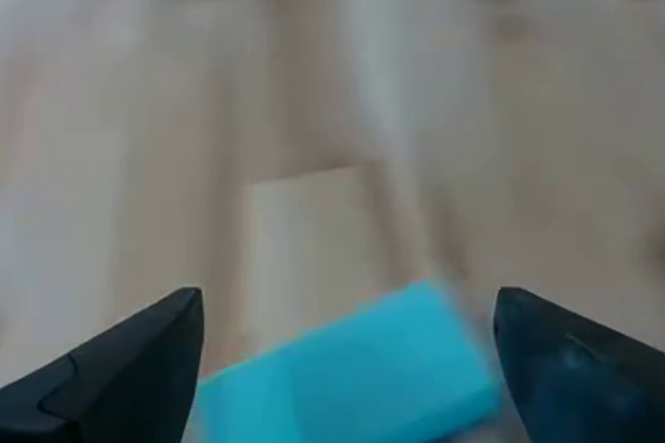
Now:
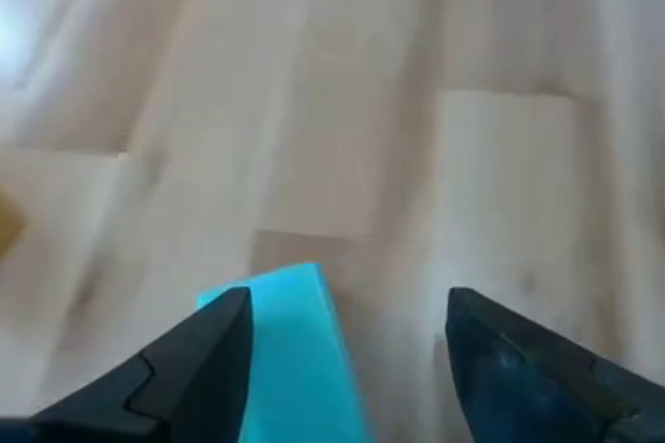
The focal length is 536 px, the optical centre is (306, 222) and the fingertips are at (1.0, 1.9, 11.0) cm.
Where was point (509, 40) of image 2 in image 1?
[298, 126]
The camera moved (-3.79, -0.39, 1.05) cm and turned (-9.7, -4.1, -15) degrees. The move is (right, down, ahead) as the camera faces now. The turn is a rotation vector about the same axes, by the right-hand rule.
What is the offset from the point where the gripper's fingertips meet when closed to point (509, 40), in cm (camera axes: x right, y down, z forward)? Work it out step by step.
Same point in image 1: (298, 126)
Lens distortion: small
With the camera's turn undone = (298, 126) rotated by (9.7, 4.1, 15) degrees = (375, 35)
Disparity in x = 375 − 509 = -134 px
Pixels from centre = 375 − 306 = 69 px
Depth = (focal length × move right − pixels from centre × move ahead) / disparity = (536 × (-3.79) − 69 × 1.05) / (-134) = (-2031.44 − 72.45) / (-134) = -2103.89 / (-134) = 15.7 cm
Right of the camera = (x − centre x) × depth / focal length = (509 − 306) × 15.7 / 536 = 5.9 cm
Down from the camera = (y − centre y) × depth / focal length = (40 − 222) × 15.7 / 536 = -5.3 cm
From the fingertips = (right, down, depth) − fingertips = (5.9, -5.3, 15.7) − (1.0, 1.9, 11.0) = (4.9, -7.2, 4.7) cm
Is that point where the fingertips would close? no
